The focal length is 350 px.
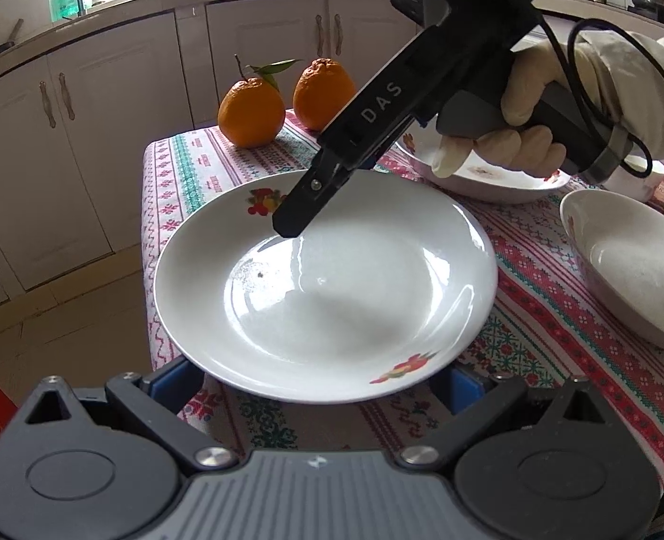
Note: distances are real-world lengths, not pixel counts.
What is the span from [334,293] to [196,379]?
0.287 ft

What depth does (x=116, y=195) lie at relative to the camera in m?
0.907

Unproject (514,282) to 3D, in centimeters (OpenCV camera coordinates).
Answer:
(11.8, 0.8, 20.6)

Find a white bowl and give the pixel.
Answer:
(627, 264)

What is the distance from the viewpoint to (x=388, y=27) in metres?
1.016

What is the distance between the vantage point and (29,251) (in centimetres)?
81.3

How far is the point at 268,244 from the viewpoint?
8.59 inches

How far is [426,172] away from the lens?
0.906 feet

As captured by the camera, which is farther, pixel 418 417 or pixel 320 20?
pixel 320 20

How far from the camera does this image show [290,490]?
0.051 meters

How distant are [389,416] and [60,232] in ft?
3.731

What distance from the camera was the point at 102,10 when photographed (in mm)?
560

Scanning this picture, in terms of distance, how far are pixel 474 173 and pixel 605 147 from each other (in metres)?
0.170

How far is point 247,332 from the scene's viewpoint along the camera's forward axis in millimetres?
168

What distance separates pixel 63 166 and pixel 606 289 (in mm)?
1145

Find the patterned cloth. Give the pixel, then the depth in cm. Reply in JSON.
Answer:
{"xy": [557, 321], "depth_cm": 17.8}

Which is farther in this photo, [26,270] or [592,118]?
[26,270]

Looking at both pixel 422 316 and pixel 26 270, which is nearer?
pixel 422 316

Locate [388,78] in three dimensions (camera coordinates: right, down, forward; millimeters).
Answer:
(23, -77, 125)
